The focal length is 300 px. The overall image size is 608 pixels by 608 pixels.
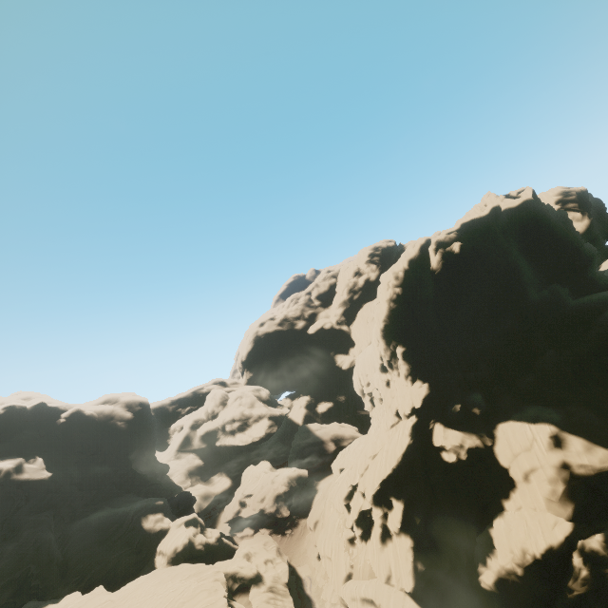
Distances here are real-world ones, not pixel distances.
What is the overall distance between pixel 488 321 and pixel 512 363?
6012 mm

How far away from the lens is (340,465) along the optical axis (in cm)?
6147

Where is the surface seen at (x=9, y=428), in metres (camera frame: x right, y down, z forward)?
(-54.94, 23.27, 56.62)

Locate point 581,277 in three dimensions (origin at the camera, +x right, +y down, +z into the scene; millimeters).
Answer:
(40476, -3805, 44281)

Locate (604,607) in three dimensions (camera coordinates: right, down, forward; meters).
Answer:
(23.46, 23.68, 23.72)

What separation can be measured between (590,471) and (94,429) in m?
82.5

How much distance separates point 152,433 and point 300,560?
44.2 metres

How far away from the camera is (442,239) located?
135ft

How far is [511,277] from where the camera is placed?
39875 mm

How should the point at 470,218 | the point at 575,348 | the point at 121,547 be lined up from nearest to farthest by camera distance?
the point at 575,348
the point at 470,218
the point at 121,547

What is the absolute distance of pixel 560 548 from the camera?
25922 mm

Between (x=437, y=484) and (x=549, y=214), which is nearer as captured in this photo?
(x=437, y=484)

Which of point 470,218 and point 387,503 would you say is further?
point 470,218

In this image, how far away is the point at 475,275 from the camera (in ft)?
128

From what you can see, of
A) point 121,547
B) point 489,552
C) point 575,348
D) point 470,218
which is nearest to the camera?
point 489,552

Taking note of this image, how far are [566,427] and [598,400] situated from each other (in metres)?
5.46

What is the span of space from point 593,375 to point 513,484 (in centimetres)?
1566

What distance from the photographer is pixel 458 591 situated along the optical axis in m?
30.6

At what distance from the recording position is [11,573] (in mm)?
38844

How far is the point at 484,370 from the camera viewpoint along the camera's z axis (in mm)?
39938

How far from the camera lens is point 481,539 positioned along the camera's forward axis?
3030 cm

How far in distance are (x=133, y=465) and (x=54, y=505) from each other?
54.1 feet

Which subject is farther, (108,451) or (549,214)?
(108,451)
